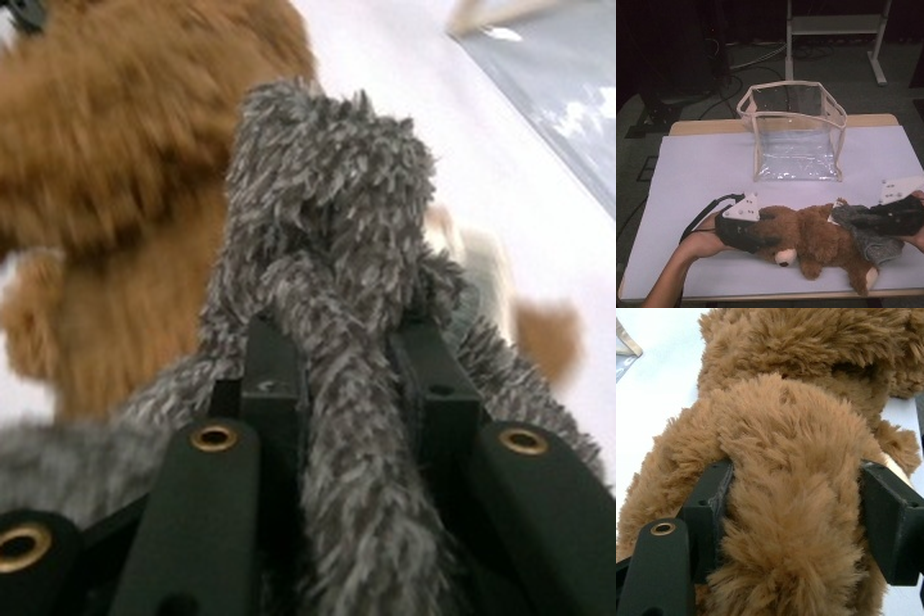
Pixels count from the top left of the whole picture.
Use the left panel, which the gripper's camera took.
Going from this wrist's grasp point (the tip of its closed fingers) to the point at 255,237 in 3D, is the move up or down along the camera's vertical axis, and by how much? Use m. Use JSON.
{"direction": "up", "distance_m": 0.019}

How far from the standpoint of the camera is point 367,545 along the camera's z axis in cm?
6.1

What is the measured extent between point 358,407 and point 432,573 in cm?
2.2

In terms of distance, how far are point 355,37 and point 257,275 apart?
0.30 m

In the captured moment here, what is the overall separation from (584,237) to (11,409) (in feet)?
0.88

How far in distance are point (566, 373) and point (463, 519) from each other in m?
0.18

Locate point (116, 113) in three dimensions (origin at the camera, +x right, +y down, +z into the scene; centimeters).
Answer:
(-5.9, -6.0, 17.0)

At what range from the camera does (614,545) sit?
2.12 inches

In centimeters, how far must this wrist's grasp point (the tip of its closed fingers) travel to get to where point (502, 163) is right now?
22.3

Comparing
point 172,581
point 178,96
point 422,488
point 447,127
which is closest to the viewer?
point 172,581

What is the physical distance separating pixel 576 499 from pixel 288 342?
0.04 meters

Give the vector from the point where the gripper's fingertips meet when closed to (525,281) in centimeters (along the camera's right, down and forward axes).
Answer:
(9.5, -1.9, 14.4)

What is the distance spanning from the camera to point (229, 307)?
3.79 inches

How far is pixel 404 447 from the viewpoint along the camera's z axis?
0.07 m

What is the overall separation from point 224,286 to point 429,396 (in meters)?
0.04

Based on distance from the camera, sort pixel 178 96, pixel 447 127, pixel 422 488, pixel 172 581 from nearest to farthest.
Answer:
pixel 172 581 → pixel 422 488 → pixel 178 96 → pixel 447 127

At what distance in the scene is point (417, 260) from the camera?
97 mm

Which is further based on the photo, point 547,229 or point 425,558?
point 547,229

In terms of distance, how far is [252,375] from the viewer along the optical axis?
7.6 cm

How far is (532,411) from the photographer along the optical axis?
0.10 metres

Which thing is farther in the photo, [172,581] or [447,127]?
[447,127]

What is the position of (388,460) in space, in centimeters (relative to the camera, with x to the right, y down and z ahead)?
(1.0, 1.9, 7.0)

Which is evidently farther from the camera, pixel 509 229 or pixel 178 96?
pixel 509 229

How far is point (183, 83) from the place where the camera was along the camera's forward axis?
7.06 inches

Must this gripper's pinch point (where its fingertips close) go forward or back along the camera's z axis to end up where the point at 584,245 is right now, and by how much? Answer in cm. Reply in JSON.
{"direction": "forward", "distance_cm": 15.6}

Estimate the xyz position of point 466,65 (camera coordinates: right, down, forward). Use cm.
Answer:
(9.4, -14.5, 33.6)

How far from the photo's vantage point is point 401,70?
1.091 ft
